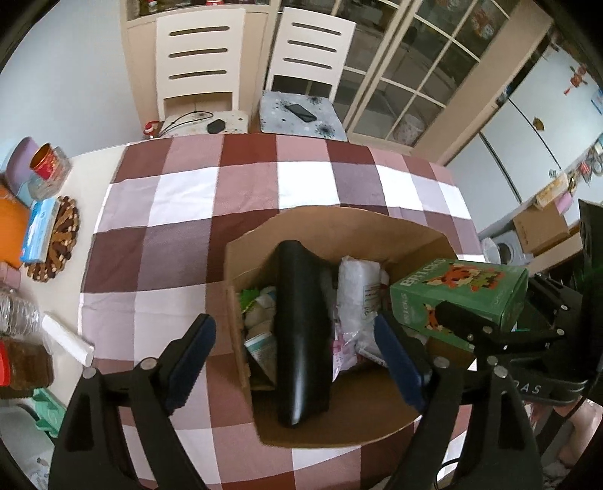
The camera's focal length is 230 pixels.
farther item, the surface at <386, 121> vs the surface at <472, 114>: The surface at <386, 121>
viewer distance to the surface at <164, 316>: 27.0 centimeters
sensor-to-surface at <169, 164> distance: 35.7 centimeters
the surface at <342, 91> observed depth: 127.0 centimeters
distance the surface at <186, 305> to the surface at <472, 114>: 183.6 centimeters
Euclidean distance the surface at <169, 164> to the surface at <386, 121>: 177.8 centimeters
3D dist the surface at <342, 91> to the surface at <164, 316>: 161.5 centimeters
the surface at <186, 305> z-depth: 28.3 centimeters
